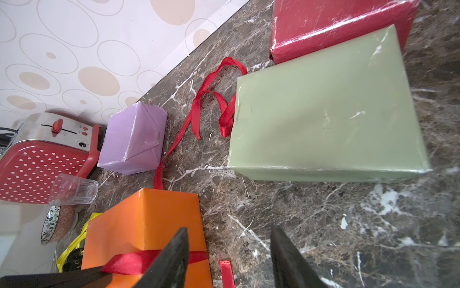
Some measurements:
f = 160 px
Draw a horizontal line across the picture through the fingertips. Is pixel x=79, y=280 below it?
Yes.
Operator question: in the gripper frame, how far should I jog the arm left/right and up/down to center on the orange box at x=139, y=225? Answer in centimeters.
The in-plane displacement from the gripper axis to the orange box at x=139, y=225 amounts to 10.5 cm to the left and 7.6 cm down.
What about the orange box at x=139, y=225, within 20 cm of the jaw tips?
yes
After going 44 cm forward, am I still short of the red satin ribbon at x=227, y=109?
no
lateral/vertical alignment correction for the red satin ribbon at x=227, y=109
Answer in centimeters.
The lateral and vertical move bringing the gripper in line with the red satin ribbon at x=227, y=109 is 0.5 cm to the left and 0.4 cm up.
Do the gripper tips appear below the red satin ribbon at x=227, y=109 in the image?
Yes.
